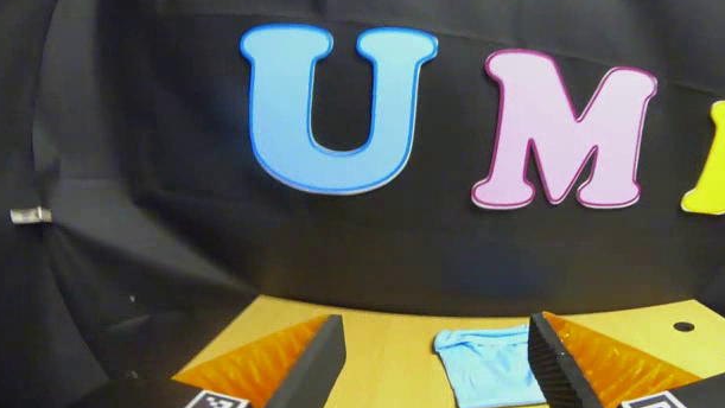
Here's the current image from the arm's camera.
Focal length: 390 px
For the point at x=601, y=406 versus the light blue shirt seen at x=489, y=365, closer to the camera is the point at x=601, y=406.
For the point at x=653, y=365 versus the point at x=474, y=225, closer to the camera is the point at x=653, y=365.
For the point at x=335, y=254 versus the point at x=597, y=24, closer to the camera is the point at x=597, y=24.
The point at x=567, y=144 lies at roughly 0.586 metres from the camera.
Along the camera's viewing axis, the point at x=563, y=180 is 0.609 metres out.
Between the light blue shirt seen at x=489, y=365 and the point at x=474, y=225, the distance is 0.292 metres.
